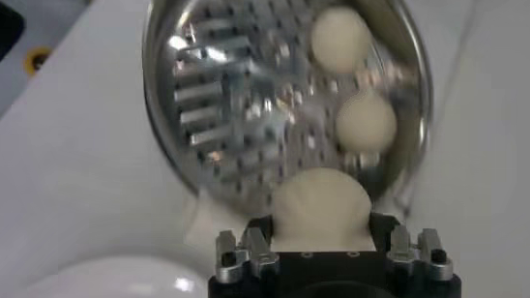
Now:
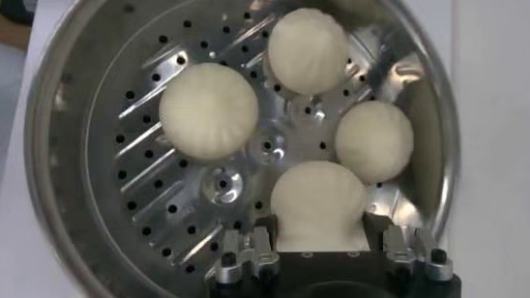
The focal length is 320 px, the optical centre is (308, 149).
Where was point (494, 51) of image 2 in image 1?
[469, 118]
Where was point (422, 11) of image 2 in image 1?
hidden
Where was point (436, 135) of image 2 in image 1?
[413, 129]
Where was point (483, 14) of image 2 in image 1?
[469, 89]
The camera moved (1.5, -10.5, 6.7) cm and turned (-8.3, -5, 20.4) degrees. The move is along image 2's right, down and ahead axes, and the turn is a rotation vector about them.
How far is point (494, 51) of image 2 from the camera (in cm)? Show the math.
Match in image 1: (469, 118)
Lens distortion: small
With the camera's turn undone = (469, 118) rotated by (8.3, 5, -20.4) degrees = (481, 3)
Disparity in y = 3 − 51 = -48 px
Pixels from centre = 3 − 149 = -146 px
Depth = (focal length × move down − pixels from centre × move ahead) ÷ disparity = (320 × (-10.5) − (-146) × 6.7) ÷ (-48) = (-3360 − (-978.2)) ÷ (-48) = -2381.8 ÷ (-48) = 49.6 cm
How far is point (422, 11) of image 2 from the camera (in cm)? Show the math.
Match in image 1: hidden, so can't triangulate
Estimated depth ≈ 53.3 cm
